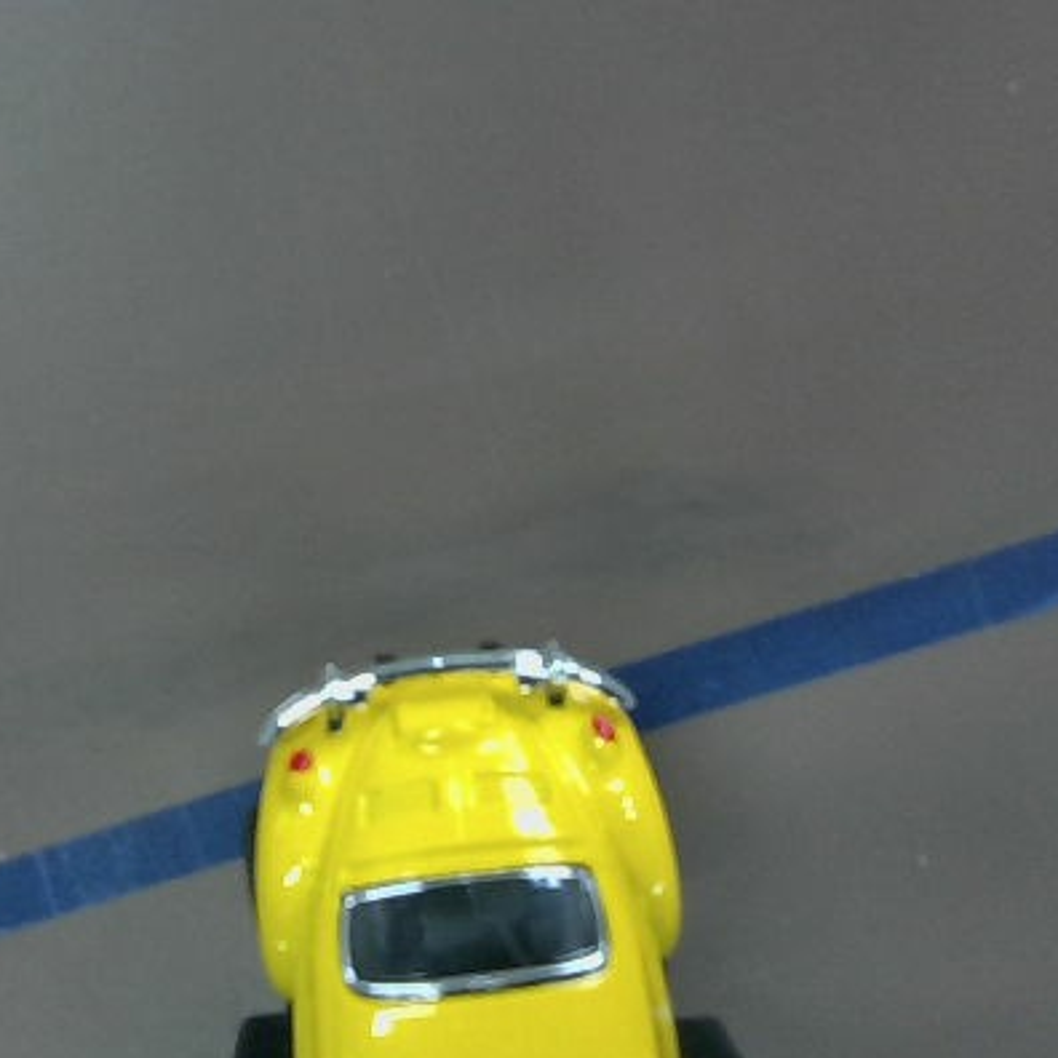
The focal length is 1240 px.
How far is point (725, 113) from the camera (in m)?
0.150
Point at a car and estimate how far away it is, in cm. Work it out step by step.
Pixel: (466, 869)
Endpoints: (269, 978), (664, 962)
Span in the image = √((664 − 269)² + (978 − 962)²) = 395 px
True span ≈ 4.1 cm
Depth = focal length × true span / span in the image = 1240 × 4.1 / 395 = 12.9 cm
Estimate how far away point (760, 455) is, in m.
0.160
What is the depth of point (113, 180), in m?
0.150
